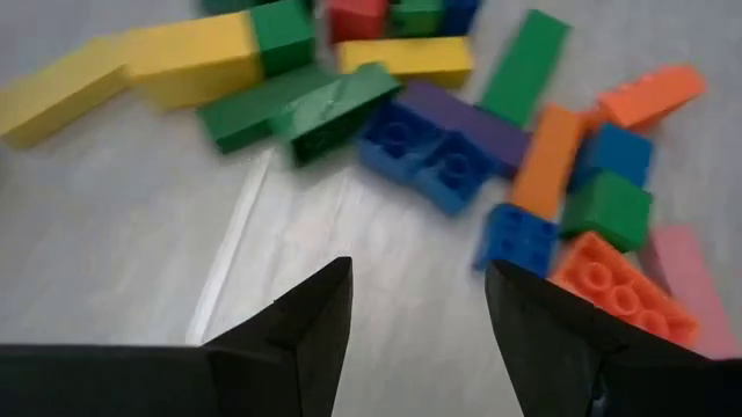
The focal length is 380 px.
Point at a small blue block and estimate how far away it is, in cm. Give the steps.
Location: (518, 236)
Endpoints: (483, 234), (552, 253)
Size in pixels = √((552 - 483)² + (253 - 234)²) = 72 px
Actual size ≈ 3.4 cm
Depth = focal length · actual size / size in pixels = 380 · 3.4 / 72 = 17.9 cm
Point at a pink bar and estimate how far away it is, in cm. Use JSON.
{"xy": [693, 279], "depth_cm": 19.1}
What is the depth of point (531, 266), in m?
0.18
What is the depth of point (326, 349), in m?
0.08
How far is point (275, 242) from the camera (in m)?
0.19
